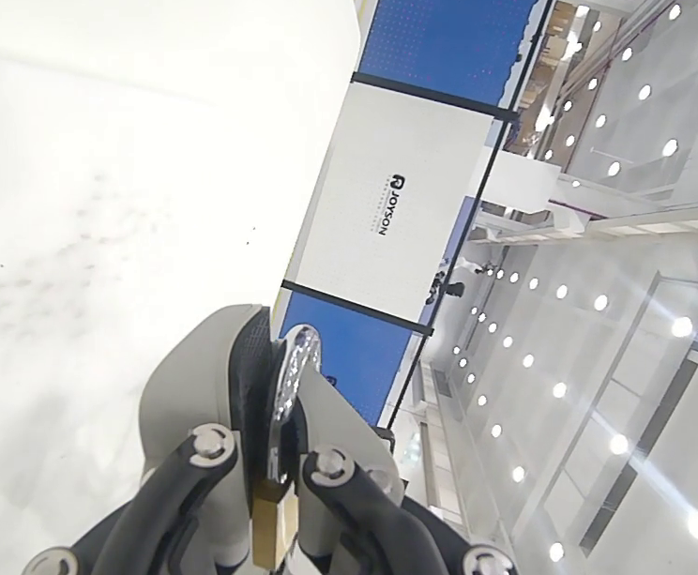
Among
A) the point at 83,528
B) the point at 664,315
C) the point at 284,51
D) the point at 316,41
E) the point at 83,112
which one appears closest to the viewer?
the point at 83,112

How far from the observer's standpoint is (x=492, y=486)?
1010.3 cm

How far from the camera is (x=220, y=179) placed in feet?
1.135

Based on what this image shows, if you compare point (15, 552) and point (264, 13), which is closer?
point (15, 552)

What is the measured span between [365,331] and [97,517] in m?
2.965

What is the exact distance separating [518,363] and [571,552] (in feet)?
13.664

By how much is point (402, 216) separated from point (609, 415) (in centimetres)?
783.8

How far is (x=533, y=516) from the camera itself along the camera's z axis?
900.5cm

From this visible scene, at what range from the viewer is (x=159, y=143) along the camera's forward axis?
9.93 inches

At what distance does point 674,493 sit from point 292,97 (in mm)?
9167

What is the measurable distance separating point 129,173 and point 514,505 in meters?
11.027

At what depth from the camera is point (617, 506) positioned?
7.914 meters

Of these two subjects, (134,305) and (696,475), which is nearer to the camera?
(134,305)

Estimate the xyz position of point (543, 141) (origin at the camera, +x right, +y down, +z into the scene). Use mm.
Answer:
(4461, -3339, 11513)

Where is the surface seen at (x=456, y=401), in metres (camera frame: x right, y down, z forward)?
(2.658, 2.831, 11.267)

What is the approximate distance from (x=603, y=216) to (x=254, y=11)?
11.328 metres

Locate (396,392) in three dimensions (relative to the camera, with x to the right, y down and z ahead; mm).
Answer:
(349, 766, 3290)

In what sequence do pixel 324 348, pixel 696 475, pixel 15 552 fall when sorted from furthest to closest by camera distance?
pixel 696 475
pixel 324 348
pixel 15 552

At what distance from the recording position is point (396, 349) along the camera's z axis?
3.246 metres

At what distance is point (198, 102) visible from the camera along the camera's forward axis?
0.915 ft

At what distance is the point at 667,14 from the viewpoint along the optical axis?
10.302 metres

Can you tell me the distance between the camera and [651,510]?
23.971 feet
